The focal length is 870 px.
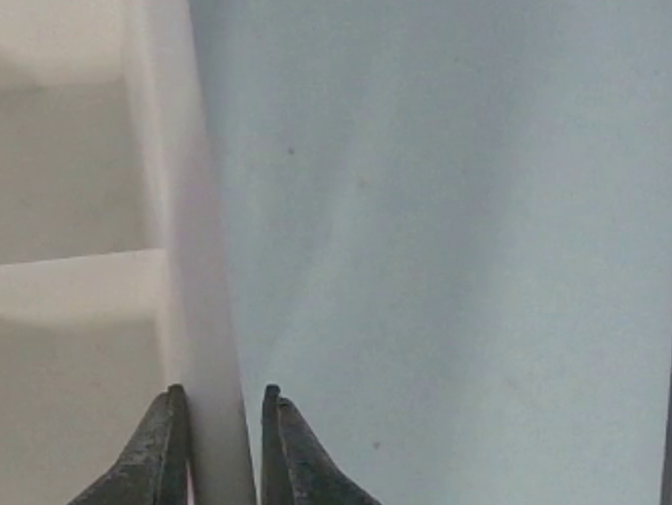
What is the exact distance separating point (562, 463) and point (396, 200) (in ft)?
0.51

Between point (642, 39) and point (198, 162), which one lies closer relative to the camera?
point (198, 162)

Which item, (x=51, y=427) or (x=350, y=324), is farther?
(x=350, y=324)

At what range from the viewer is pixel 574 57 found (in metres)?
0.51

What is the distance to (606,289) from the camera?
0.47 meters

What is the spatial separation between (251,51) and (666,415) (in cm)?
28.4

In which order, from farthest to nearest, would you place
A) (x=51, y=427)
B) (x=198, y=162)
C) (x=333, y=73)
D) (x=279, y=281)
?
(x=333, y=73) → (x=279, y=281) → (x=51, y=427) → (x=198, y=162)

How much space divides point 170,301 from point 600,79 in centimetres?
40.7

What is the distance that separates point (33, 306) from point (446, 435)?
291 millimetres

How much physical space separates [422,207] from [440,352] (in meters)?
0.08

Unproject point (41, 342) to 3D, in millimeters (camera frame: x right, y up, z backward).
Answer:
(-63, -19, -179)

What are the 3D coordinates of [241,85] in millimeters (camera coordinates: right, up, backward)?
(-50, 85, -453)

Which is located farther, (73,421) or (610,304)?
(610,304)

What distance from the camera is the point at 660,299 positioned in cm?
47.5

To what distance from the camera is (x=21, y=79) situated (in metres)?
0.20

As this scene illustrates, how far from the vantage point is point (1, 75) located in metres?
0.20

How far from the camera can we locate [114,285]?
0.17 meters

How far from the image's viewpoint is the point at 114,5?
18.5cm

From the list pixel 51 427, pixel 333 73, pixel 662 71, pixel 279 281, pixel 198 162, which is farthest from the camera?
pixel 662 71

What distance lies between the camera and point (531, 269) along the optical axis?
462 mm

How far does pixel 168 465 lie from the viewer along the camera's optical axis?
0.343 ft

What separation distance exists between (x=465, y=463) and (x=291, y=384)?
0.303 feet

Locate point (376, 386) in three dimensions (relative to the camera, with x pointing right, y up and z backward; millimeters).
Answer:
(18, -65, -424)
